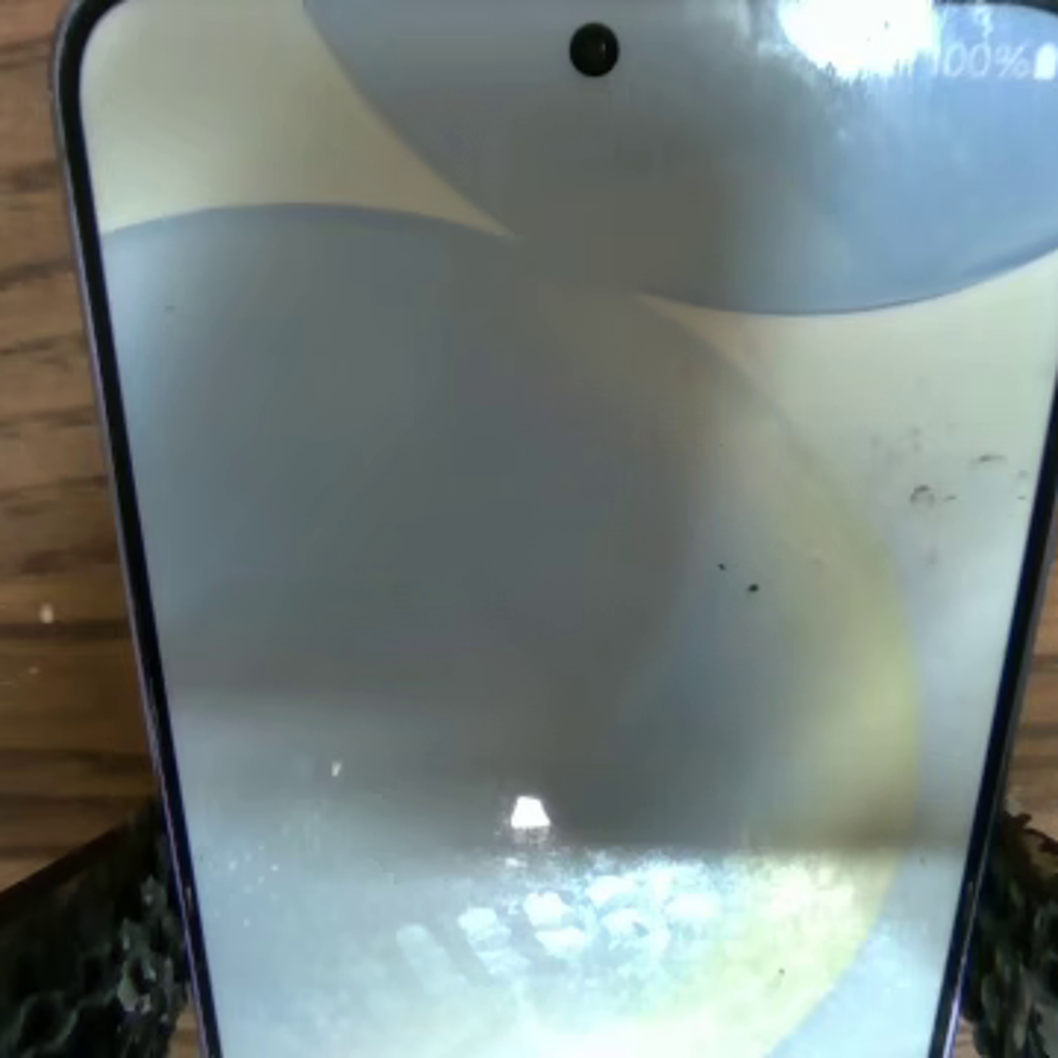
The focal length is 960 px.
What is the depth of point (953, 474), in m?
0.07
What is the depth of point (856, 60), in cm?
6.5
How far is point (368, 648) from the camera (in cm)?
7.9
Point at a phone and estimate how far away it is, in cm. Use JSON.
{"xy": [595, 283], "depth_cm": 7.0}
